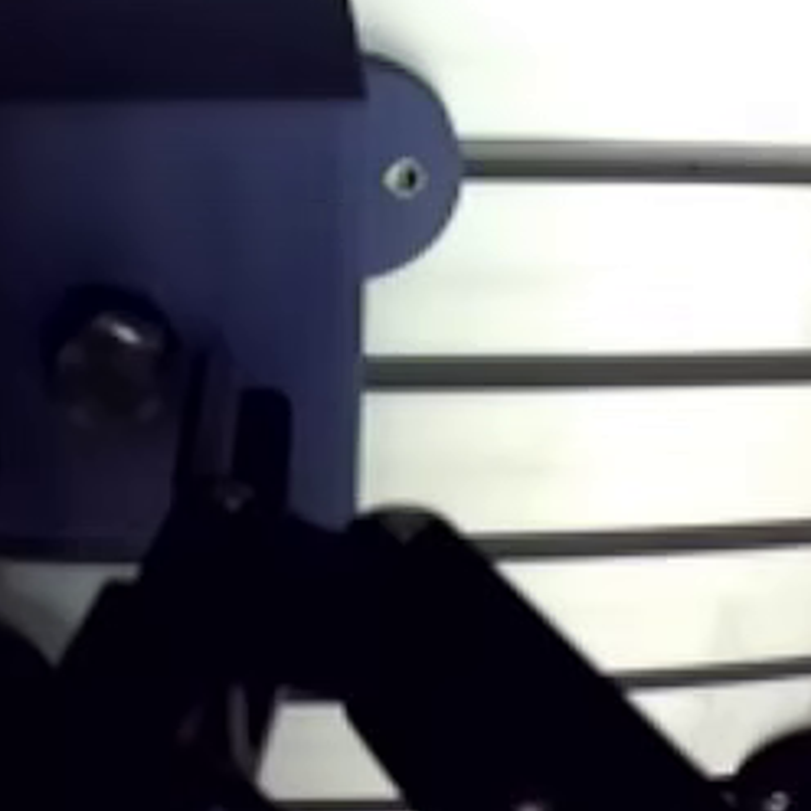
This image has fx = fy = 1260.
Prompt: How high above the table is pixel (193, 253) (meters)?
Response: 0.069 m

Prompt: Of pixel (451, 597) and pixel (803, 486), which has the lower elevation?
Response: pixel (803, 486)

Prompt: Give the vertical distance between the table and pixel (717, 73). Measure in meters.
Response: 0.000 m

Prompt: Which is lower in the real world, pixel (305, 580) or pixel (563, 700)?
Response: pixel (305, 580)

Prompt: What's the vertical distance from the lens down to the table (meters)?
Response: 0.230 m

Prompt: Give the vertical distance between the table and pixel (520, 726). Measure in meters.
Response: 0.159 m

